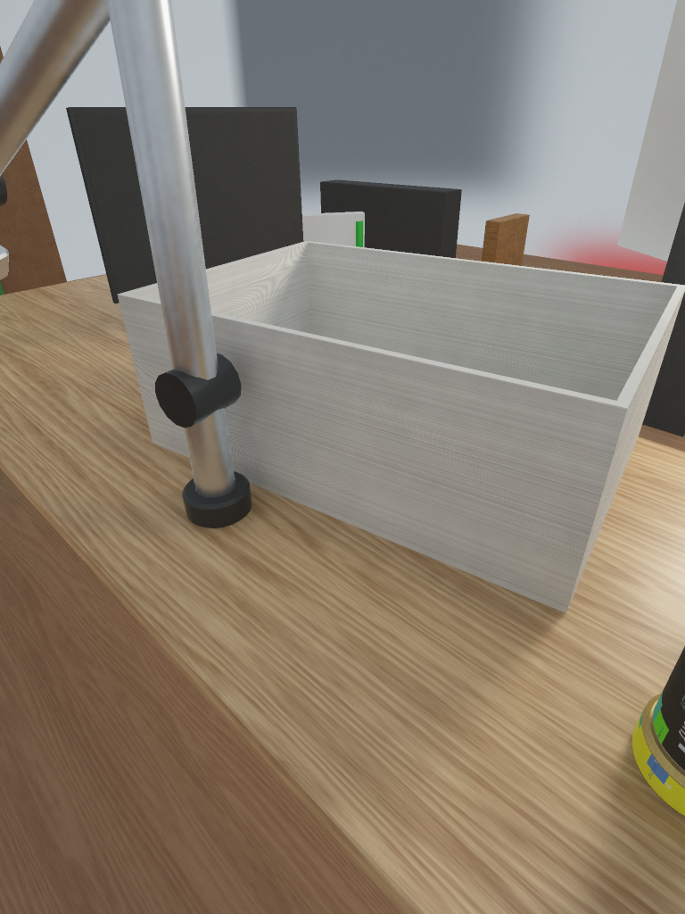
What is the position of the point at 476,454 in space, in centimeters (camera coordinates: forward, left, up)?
(49.1, -12.3, 0.2)

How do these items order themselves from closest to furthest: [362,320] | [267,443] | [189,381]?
[189,381]
[267,443]
[362,320]

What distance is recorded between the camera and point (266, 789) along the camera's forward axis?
1085 mm

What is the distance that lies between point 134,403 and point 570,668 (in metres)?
0.762

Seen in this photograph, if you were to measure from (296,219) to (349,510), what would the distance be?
91.2cm

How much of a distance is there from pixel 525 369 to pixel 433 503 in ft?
1.286

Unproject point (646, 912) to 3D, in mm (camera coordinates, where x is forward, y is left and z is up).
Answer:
(322, -182, -273)

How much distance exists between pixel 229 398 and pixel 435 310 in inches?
17.32

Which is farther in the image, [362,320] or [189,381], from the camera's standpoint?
[362,320]

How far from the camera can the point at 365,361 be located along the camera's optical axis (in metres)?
0.514

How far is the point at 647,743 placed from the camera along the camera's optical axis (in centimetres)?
37.7

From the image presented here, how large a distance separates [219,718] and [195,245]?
3.540 feet

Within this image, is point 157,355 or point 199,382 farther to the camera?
point 157,355

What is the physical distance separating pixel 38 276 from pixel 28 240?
0.113 meters

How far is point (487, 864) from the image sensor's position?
344mm

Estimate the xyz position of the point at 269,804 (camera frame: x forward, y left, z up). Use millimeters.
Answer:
(1061, 143, -686)

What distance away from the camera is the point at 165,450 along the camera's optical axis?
2.571ft

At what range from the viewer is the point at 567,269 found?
4679mm

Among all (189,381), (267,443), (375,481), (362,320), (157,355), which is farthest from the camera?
(362,320)

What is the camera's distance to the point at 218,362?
0.570 meters

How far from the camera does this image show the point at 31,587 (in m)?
1.567

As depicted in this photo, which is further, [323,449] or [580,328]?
[580,328]

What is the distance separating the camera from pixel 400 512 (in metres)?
0.580
